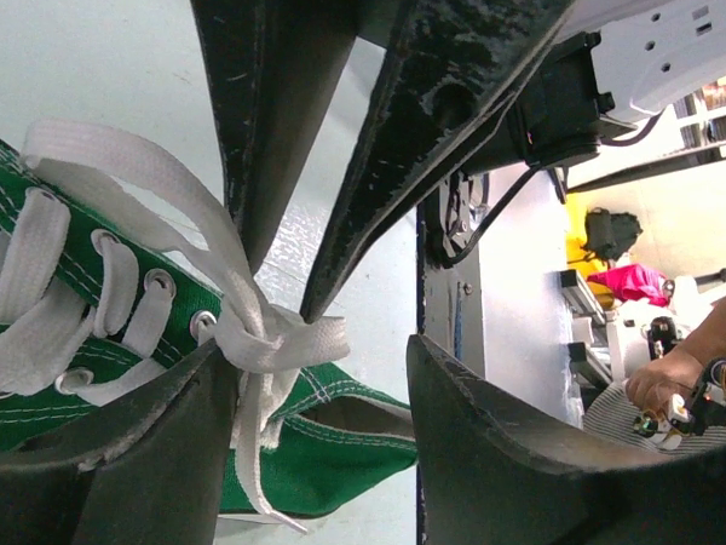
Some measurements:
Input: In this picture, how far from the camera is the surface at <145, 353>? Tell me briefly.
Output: That's 12.8 centimeters.
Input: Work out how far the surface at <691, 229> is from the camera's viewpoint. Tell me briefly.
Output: Estimated at 386.1 centimeters.
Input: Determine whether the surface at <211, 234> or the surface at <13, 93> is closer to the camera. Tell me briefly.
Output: The surface at <211, 234> is closer to the camera.
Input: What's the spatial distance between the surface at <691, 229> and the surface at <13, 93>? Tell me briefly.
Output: Looks like 443.5 centimeters.
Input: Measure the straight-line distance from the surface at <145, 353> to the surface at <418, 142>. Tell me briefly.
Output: Close to 8.4 centimeters.
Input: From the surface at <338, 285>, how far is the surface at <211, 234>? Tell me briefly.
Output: Approximately 3.6 centimeters.
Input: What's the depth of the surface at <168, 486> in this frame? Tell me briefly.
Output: 8.2 centimeters.
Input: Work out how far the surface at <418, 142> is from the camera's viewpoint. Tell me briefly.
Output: Depth: 9.8 centimeters.
